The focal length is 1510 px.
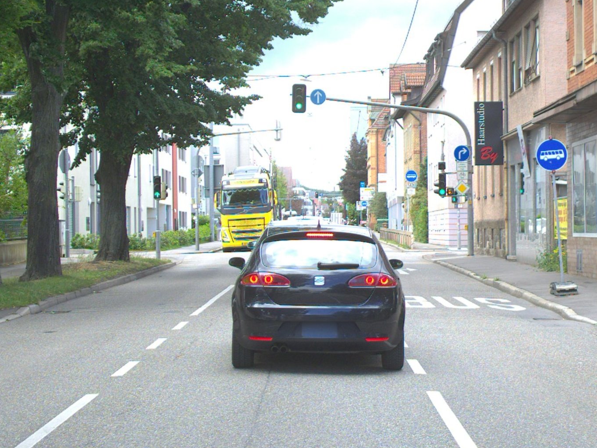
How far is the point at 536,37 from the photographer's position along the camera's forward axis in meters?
43.8

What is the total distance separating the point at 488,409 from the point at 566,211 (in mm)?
27899

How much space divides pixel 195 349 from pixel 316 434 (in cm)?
699

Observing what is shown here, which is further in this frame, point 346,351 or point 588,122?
point 588,122

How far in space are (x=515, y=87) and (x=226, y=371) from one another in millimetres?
36080

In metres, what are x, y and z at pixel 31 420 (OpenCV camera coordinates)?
(-2.04, 1.49, 11.57)

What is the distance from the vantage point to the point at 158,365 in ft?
51.6

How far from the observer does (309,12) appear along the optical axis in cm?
4278

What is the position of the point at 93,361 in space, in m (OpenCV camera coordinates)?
(-2.25, 1.49, 16.56)

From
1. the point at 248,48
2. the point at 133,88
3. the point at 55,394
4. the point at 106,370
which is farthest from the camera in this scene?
the point at 248,48

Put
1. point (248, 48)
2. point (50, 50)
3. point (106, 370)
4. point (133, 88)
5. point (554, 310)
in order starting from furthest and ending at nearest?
point (248, 48), point (133, 88), point (50, 50), point (554, 310), point (106, 370)

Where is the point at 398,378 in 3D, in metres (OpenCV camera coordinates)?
(0.96, 1.46, 14.39)

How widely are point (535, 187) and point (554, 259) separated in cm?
679

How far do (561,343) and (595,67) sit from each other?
1591 centimetres

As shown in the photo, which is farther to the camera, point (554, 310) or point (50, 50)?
point (50, 50)

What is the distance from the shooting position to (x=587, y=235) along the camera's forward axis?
3514cm

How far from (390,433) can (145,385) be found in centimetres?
381

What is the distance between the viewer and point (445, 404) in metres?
12.5

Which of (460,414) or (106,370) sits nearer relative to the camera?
(460,414)

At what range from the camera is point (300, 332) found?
547 inches

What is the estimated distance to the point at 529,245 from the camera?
153ft

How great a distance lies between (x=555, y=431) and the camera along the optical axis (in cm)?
1096

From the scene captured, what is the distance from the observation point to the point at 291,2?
137ft
